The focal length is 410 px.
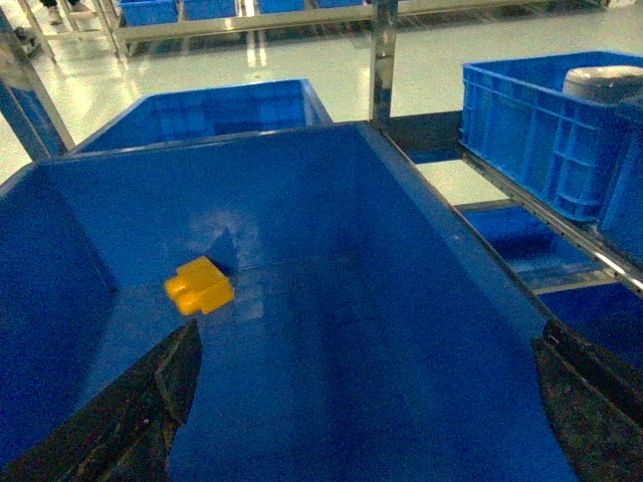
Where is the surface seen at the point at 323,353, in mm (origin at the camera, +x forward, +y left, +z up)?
(397, 7, -102)

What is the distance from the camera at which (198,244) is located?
477 mm

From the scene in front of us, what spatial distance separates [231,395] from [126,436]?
320mm

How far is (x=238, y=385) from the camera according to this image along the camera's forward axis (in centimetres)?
37.6

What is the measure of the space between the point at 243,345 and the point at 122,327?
14.3 cm

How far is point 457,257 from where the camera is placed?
0.749 feet

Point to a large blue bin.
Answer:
(252,192)

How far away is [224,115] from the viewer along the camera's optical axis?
824 millimetres

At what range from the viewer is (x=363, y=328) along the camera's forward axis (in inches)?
16.47

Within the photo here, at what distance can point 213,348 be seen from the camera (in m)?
0.409

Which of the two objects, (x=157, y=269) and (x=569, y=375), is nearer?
(x=569, y=375)

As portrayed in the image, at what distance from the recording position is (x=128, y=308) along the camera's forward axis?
0.461 m

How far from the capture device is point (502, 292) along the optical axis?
0.202 m

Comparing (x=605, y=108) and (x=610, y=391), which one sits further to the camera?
(x=605, y=108)

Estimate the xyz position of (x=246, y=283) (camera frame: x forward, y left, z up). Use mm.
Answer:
(482, 99, -40)

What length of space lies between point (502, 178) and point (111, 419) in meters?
0.795

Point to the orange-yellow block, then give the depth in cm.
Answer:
(199,286), 44.0 cm

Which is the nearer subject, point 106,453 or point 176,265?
point 106,453

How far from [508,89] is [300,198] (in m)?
0.449
